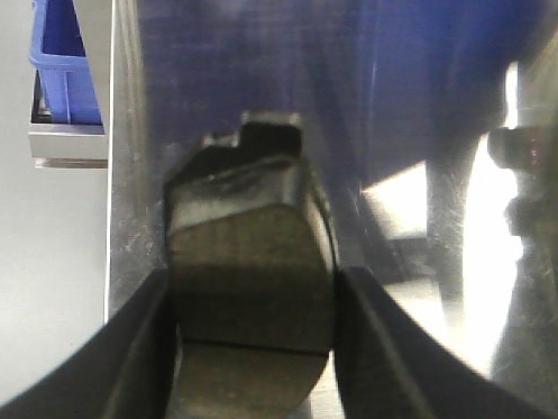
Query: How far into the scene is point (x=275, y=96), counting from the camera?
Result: I'd estimate 40.0 cm.
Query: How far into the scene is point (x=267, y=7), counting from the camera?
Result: I'd estimate 44.3 cm.
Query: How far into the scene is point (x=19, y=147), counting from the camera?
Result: I'd estimate 128.8 cm.
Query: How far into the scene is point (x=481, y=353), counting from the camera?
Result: I'd estimate 32.8 cm.
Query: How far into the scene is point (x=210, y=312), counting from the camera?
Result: I'd estimate 11.5 cm.
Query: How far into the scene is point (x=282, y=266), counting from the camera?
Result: I'd estimate 10.7 cm.
